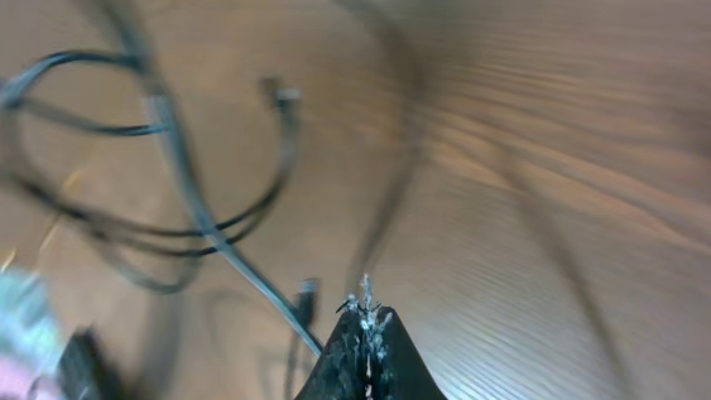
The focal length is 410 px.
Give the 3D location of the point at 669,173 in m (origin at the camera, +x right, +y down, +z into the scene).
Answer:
(0.178, -0.015, 0.227)

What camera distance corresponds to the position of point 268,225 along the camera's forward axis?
0.427 meters

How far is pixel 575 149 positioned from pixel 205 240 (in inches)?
15.80

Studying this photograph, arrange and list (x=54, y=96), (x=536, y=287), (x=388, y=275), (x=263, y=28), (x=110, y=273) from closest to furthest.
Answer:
(x=536, y=287), (x=388, y=275), (x=263, y=28), (x=110, y=273), (x=54, y=96)

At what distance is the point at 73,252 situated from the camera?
72.9cm

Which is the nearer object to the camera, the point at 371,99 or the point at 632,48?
the point at 632,48

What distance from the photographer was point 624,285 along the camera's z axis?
225 millimetres

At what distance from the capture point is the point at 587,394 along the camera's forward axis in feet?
0.725

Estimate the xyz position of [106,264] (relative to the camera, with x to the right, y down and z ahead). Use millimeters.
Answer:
(-386, 100, 636)

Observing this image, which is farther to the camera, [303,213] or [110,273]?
[110,273]

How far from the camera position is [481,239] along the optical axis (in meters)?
0.283

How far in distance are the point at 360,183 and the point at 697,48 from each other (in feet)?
0.814

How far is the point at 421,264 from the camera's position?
0.307 meters

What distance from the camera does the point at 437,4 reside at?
373 millimetres

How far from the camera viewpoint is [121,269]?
1.966 feet

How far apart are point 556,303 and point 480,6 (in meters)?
0.247

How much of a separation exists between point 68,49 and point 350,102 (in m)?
0.675

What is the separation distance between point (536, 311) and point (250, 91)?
42.4cm

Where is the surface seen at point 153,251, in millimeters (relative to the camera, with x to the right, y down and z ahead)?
(-274, 70, 557)

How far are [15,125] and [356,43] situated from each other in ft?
2.327

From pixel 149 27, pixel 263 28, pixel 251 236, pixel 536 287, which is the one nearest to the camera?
pixel 536 287

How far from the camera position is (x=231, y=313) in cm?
42.2
